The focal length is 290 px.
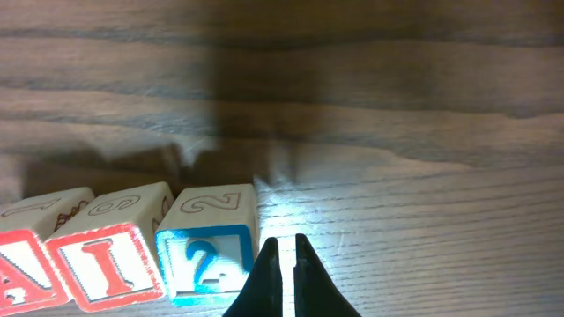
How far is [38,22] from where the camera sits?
0.308ft

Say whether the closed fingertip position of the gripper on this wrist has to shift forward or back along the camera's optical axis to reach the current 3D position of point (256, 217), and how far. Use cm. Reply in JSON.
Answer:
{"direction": "forward", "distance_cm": 2.2}

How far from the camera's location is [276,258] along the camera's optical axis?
0.254ft

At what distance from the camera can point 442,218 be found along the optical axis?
12.3 centimetres

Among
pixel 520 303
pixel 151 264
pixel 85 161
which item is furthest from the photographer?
pixel 520 303

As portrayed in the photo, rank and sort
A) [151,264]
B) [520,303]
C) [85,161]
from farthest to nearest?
[520,303], [85,161], [151,264]

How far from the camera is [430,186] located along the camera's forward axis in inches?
4.65

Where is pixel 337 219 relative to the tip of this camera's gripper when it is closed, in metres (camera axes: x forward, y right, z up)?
(0.027, 0.025, 0.008)

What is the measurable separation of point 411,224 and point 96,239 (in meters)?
0.12

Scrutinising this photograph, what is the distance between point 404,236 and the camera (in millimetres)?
125

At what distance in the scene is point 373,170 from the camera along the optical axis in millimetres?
115

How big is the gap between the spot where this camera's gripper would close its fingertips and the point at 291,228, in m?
0.03

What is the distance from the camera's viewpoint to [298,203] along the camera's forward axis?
0.12m

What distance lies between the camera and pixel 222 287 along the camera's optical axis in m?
0.09

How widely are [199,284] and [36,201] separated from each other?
0.07 meters

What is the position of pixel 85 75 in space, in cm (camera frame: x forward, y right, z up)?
(10.0, -6.8, 2.9)

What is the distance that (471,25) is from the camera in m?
0.10

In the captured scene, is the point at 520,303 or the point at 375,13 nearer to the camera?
the point at 375,13

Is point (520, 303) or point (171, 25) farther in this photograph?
point (520, 303)

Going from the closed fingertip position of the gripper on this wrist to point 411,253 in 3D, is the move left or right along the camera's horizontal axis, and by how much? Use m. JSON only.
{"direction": "right", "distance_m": 0.060}

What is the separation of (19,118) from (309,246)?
0.371 feet

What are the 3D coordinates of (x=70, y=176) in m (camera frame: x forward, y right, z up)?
(0.111, -0.082, -0.008)

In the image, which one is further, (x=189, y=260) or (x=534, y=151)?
(x=534, y=151)

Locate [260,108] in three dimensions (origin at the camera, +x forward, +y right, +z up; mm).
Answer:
(106, -7, 18)

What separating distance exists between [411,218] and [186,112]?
102 mm

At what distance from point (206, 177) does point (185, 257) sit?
3.4 centimetres

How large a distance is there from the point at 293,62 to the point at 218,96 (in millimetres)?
29
